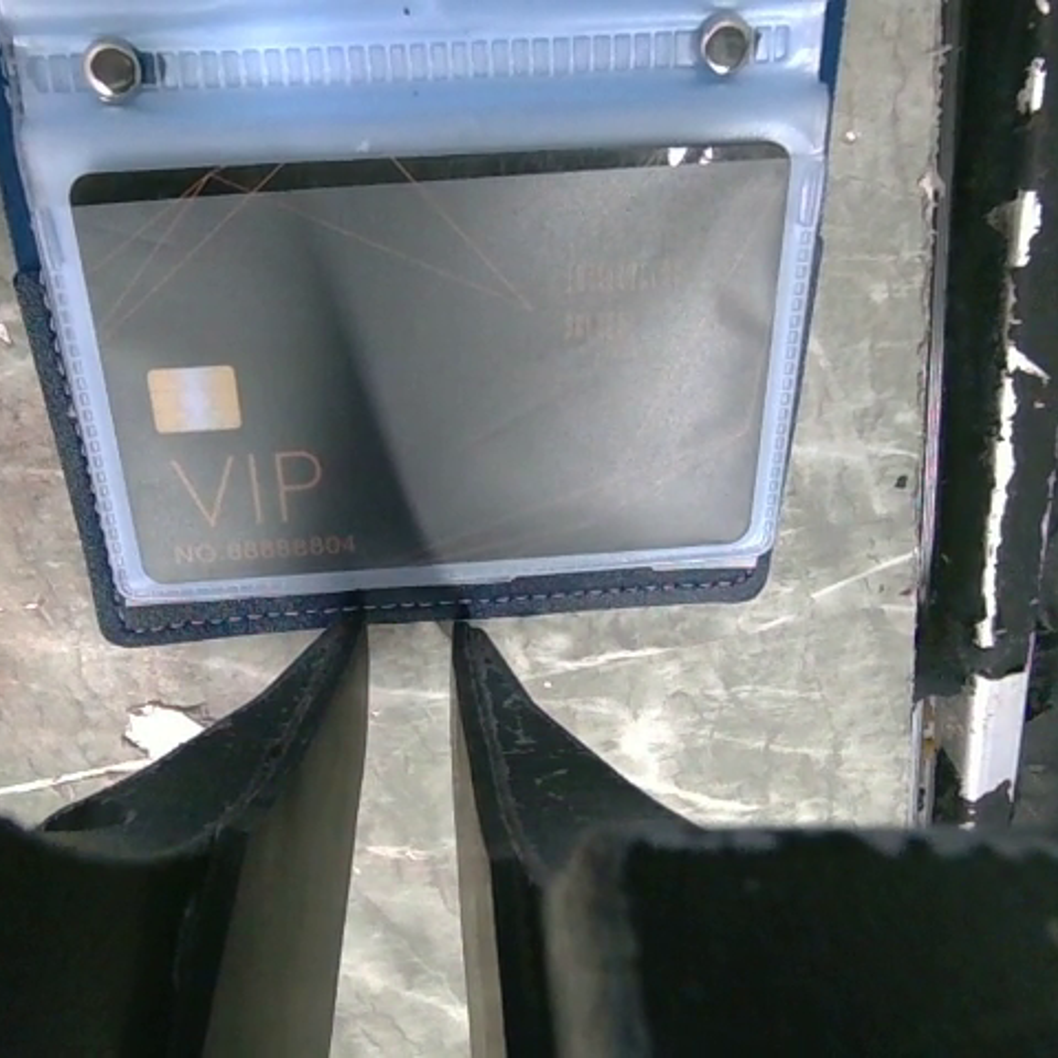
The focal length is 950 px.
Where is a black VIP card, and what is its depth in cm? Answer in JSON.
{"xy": [433, 347], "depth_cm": 12.1}
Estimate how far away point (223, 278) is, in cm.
11.5
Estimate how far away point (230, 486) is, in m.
0.127
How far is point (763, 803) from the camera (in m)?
0.179
